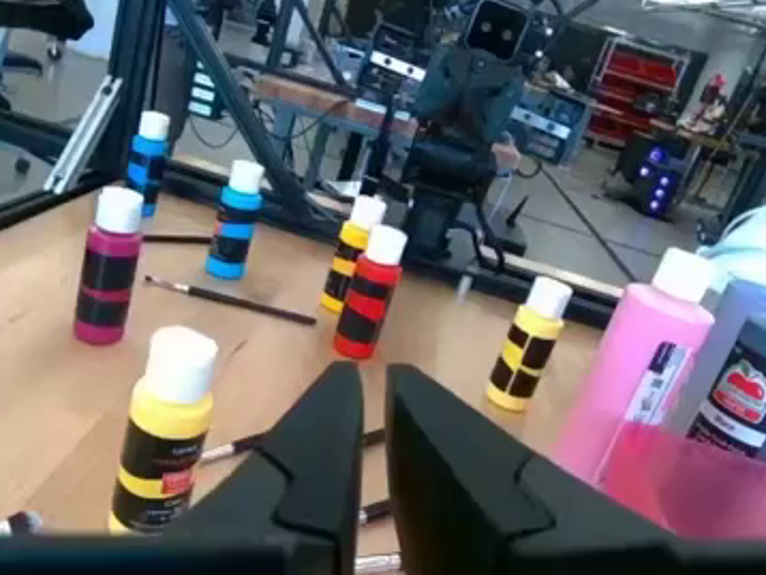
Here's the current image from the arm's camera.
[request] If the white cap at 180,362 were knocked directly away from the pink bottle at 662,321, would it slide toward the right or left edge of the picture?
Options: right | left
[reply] left
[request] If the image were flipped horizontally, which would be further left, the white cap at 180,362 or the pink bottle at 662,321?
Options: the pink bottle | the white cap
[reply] the pink bottle
